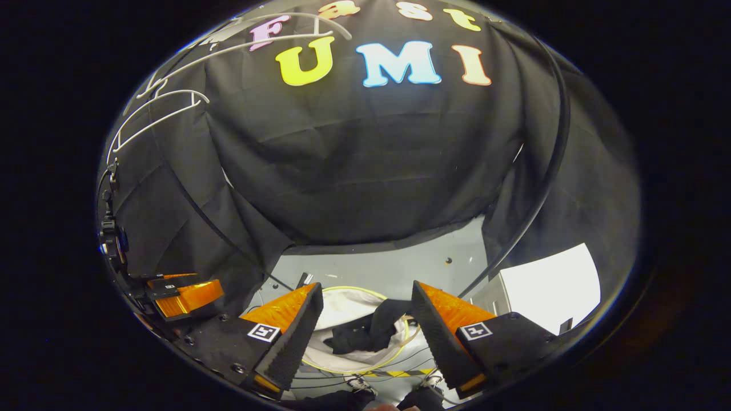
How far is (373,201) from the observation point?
1048mm

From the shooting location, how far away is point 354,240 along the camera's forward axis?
1303mm

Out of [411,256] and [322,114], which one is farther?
[411,256]

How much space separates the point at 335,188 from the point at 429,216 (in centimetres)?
63.1

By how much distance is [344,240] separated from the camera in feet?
4.251

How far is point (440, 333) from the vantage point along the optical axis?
0.230 feet

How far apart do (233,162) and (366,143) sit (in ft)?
2.408

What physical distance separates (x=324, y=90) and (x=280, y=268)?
1458 millimetres

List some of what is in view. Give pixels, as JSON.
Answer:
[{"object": "hamper", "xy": [342, 303]}]

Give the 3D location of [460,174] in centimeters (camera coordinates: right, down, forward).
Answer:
(52.9, -22.9, 93.1)

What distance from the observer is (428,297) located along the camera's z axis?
109mm

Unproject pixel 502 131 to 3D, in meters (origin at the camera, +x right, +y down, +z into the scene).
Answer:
(0.724, -0.476, 0.690)

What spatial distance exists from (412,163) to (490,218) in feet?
2.529

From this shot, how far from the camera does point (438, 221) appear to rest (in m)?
1.181

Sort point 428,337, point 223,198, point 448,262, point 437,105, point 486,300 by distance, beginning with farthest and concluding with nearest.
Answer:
point 448,262 → point 223,198 → point 437,105 → point 486,300 → point 428,337

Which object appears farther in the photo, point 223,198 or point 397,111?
point 223,198

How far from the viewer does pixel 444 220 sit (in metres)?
1.173

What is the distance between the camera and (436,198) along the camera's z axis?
104.4 cm
